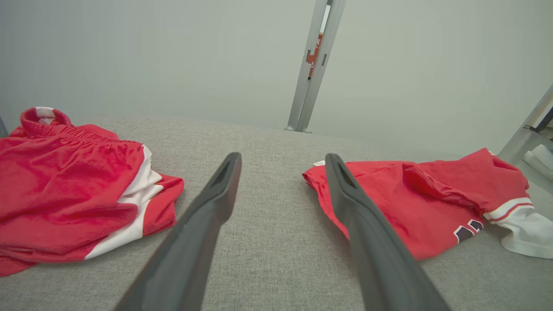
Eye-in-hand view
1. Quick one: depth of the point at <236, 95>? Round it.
27 inches
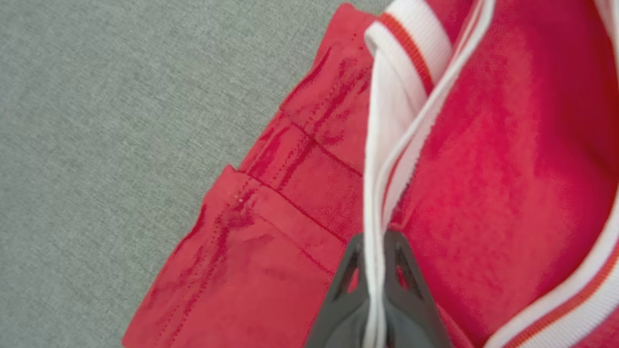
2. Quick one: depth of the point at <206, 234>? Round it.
6 inches
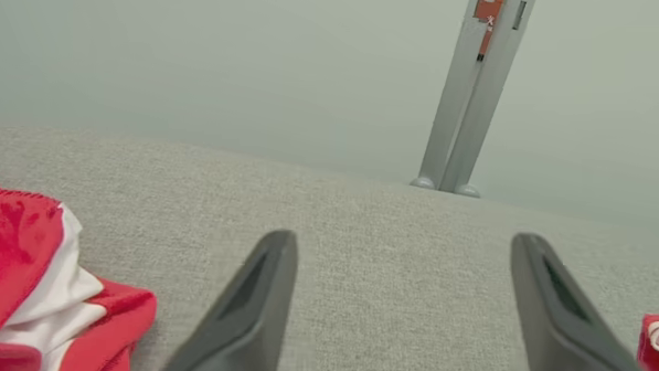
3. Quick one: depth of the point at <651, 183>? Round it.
30 inches
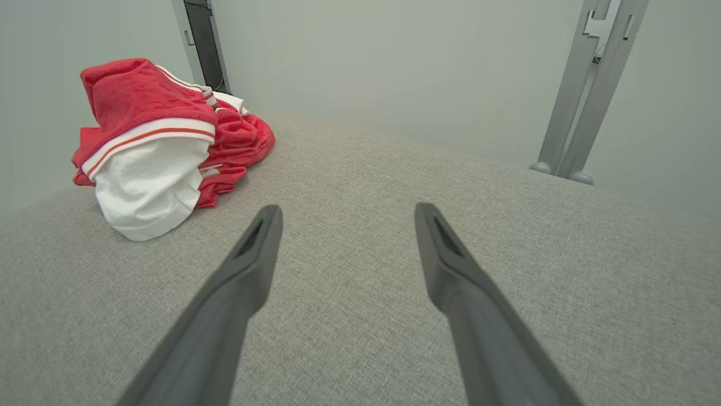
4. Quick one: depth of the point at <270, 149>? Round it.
16 inches
